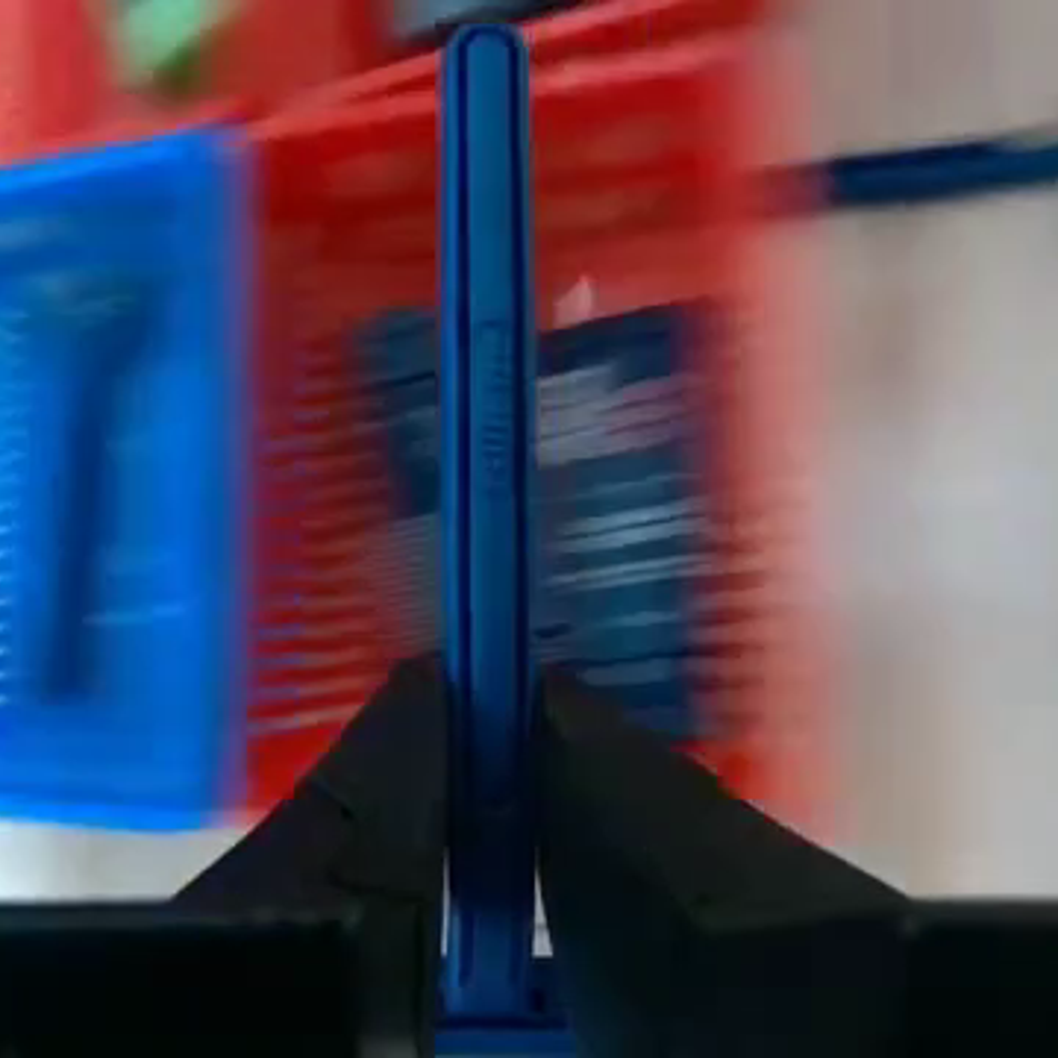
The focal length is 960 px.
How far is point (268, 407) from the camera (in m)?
0.214
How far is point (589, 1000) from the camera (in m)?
0.078
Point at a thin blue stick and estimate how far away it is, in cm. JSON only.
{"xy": [483, 412], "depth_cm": 9.6}
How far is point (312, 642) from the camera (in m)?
0.229
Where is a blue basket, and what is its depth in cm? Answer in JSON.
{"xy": [36, 468], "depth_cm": 28.0}
